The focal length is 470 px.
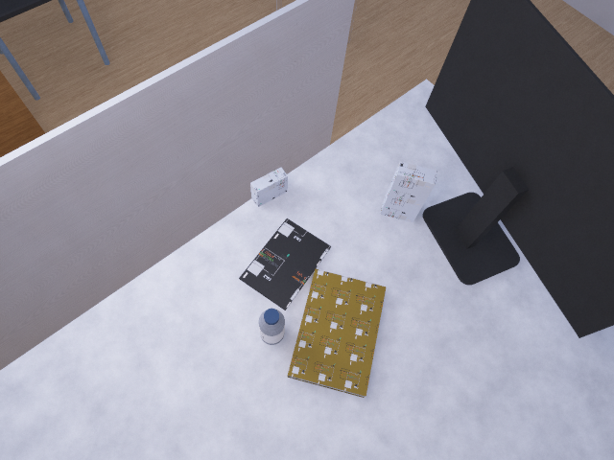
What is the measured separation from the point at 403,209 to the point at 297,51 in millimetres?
645

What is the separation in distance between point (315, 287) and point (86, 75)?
1954mm

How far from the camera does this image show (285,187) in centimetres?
115.7

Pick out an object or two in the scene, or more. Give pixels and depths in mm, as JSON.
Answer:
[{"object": "bottle", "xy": [271, 326], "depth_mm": 911}, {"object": "book", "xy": [285, 264], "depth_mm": 1089}, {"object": "monitor", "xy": [540, 154], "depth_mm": 839}]

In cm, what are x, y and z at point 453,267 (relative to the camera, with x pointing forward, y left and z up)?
(111.2, -35.0, -9.1)

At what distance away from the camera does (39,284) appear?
1.411 metres

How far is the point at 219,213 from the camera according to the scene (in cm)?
186.8

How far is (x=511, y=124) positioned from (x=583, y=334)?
42.7 centimetres

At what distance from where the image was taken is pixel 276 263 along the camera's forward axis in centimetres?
108.9

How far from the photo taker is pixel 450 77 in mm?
1007

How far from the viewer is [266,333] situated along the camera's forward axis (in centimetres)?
92.6

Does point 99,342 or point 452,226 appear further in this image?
point 452,226

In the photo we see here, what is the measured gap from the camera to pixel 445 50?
8.466ft

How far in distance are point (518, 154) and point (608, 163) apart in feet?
0.628

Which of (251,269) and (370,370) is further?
(251,269)

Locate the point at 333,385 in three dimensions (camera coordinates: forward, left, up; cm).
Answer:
(96.0, -5.4, -32.2)

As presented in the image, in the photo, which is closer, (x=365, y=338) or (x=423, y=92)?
(x=365, y=338)

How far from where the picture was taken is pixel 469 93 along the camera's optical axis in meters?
0.966
